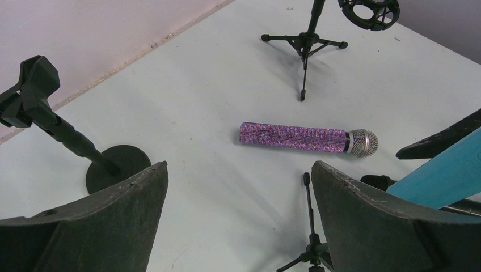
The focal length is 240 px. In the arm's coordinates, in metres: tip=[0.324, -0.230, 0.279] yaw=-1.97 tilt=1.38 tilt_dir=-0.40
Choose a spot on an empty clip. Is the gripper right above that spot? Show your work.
Empty clip: at (57, 125)
Where the gripper would land: (245, 231)
Offset right in the picture ≈ -0.208 m
Offset up in the picture ≈ 0.089 m
Picture right, in the arm's axes = (cos(yaw), sin(yaw)) = (cos(-1.97), sin(-1.97)) = (-0.389, -0.921)
Picture up, in the arm's axes = (-sin(yaw), cos(yaw)) = (0.921, -0.389)
Move = offset right × picture right + offset up × picture up = -0.208 × (-0.389, -0.921) + 0.089 × (0.921, -0.389) = (0.163, 0.157) m
Target = tip + move = (0.324, -0.230) + (0.163, 0.157) = (0.487, -0.073) m
Length of the move = √(0.163² + 0.157²) = 0.226 m
Lined up (within 0.02 m)? 0.226 ≥ 0.02, so no
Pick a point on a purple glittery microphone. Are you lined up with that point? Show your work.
Purple glittery microphone: at (295, 137)
Where the gripper would land: (245, 231)
Offset right in the picture ≈ 0.089 m
Offset up in the picture ≈ 0.147 m
Picture right, in the arm's axes = (cos(yaw), sin(yaw)) = (cos(-1.97), sin(-1.97)) = (-0.389, -0.921)
Picture up, in the arm's axes = (-sin(yaw), cos(yaw)) = (0.921, -0.389)
Move = offset right × picture right + offset up × picture up = 0.089 × (-0.389, -0.921) + 0.147 × (0.921, -0.389) = (0.101, -0.139) m
Target = tip + move = (0.324, -0.230) + (0.101, -0.139) = (0.425, -0.369) m
Length of the move = √(0.101² + (-0.139)²) = 0.172 m
Lined up (within 0.02 m)? 0.172 ≥ 0.02, so no
